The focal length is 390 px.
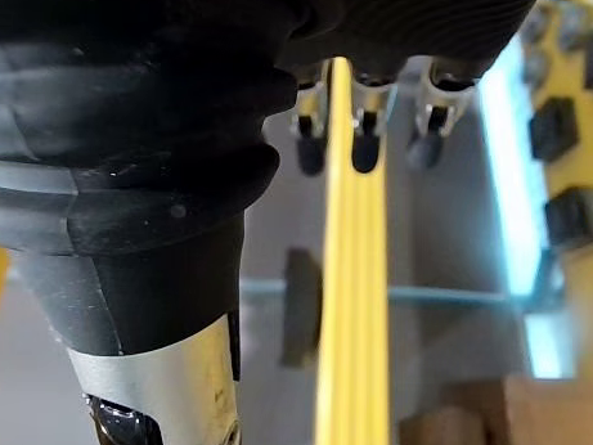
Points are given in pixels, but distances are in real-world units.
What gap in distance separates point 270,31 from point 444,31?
44 mm

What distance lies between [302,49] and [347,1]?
0.018m

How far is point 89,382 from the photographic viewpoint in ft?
0.249

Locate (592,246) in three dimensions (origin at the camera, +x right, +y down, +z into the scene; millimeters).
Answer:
(524, 42, 661)

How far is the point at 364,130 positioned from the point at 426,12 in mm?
88

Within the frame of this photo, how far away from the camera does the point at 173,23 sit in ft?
0.171

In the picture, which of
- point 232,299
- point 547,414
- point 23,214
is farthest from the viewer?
point 547,414

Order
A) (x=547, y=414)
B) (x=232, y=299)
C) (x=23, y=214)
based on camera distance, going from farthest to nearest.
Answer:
(x=547, y=414), (x=232, y=299), (x=23, y=214)

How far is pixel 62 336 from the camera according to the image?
71 mm

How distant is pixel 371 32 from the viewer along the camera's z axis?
85 mm

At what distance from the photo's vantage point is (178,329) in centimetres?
7.2

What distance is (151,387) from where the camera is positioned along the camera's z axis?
7.6cm

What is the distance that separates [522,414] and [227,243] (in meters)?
0.553

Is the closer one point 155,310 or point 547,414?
point 155,310

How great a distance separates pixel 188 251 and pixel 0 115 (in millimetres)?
31

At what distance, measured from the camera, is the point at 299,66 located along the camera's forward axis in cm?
9.8

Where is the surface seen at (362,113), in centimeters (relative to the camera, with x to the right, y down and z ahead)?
(2.7, -4.5, 15.8)

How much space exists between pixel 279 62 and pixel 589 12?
0.872 m

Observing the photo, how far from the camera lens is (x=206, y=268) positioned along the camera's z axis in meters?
0.071

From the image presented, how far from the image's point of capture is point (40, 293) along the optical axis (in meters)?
0.066

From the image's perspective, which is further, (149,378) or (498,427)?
(498,427)

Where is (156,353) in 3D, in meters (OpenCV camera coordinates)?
(-0.025, 0.024, 0.073)

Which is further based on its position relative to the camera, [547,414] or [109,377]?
[547,414]
